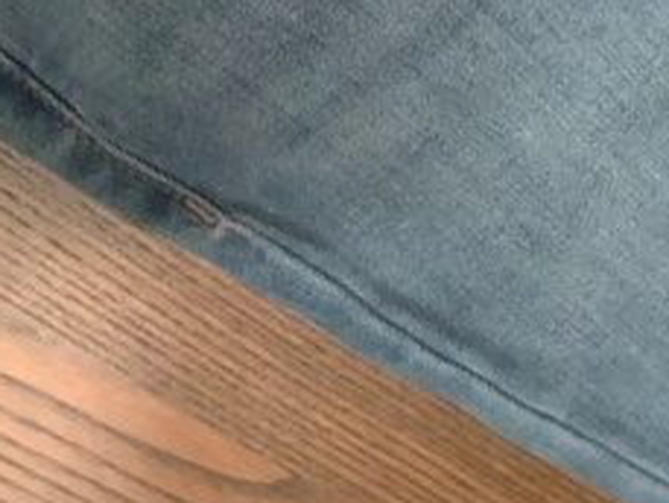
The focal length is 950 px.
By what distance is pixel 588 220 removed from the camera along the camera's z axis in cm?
22.2

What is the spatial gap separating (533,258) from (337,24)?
0.233 feet

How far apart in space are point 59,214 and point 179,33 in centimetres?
4.9

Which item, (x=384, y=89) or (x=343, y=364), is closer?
(x=384, y=89)

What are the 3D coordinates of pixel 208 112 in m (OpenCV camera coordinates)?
(-0.027, -0.029, 0.203)

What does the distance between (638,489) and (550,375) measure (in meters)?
0.05

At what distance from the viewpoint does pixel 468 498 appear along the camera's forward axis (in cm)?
25.4

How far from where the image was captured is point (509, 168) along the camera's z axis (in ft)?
0.70

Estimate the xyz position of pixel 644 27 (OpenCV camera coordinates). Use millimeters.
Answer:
(62, -45, 204)

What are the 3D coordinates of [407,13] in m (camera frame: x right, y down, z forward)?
(0.014, -0.048, 0.198)

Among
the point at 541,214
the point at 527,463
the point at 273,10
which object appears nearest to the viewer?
the point at 273,10

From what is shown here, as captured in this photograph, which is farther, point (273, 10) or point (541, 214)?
point (541, 214)

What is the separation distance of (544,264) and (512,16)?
0.06m

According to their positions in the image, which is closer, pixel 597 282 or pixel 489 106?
pixel 489 106

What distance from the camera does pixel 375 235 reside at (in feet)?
0.72

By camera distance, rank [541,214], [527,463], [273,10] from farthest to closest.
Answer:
[527,463]
[541,214]
[273,10]

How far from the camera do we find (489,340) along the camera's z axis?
0.23 m

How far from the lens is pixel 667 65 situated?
0.681ft

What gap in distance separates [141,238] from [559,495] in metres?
0.13

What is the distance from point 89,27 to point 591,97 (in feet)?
0.35

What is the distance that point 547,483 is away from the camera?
0.25 meters

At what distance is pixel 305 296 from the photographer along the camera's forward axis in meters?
0.22

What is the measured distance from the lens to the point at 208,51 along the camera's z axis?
0.646 ft
